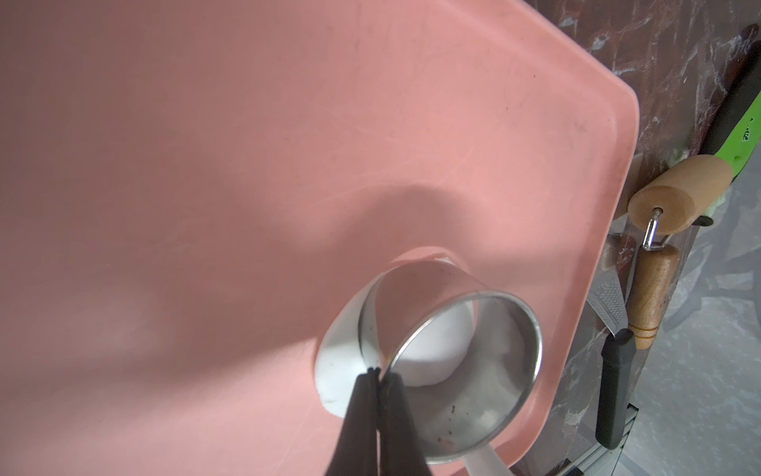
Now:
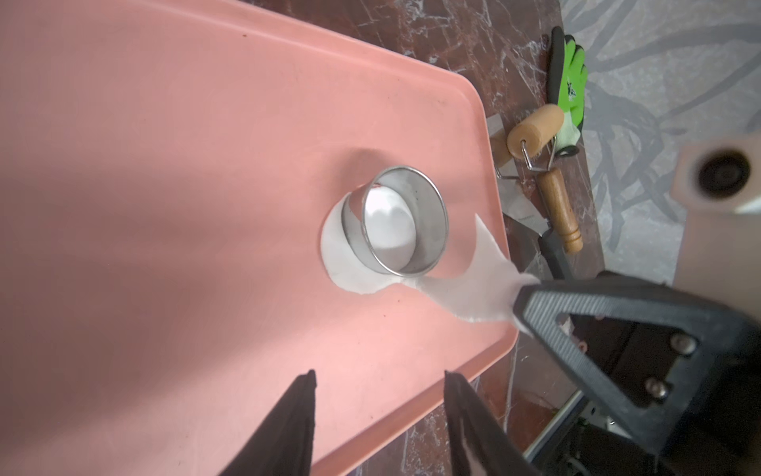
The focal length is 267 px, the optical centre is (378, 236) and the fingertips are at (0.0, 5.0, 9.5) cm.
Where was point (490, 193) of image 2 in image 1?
[581, 275]
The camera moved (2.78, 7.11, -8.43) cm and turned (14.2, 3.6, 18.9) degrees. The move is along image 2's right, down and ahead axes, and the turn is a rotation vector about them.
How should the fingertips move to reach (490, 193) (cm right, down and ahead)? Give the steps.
Same point in image 1: (581, 275)
Lens distortion: small
Without the rotation = (581, 275) rotated by (-14.2, -3.6, -18.9) degrees = (575, 275)
Disparity in x = 575 − 490 = 85 px
Pixels from centre = 575 − 378 = 197 px
Depth = (focal length × move right − pixels from centre × move ahead) ÷ disparity = (267 × 2.78 − 197 × (-8.43)) ÷ 85 = (742.26 − (-1660.71)) ÷ 85 = 2402.97 ÷ 85 = 28.3 cm
Right of the camera ≈ 11.9 cm
Down from the camera ≈ -4.3 cm
From the fingertips = (right, down, depth) − fingertips = (11.9, -4.3, 28.3) − (0.0, 5.0, 9.5) = (11.9, -9.3, 18.8) cm
Between the fingers? no
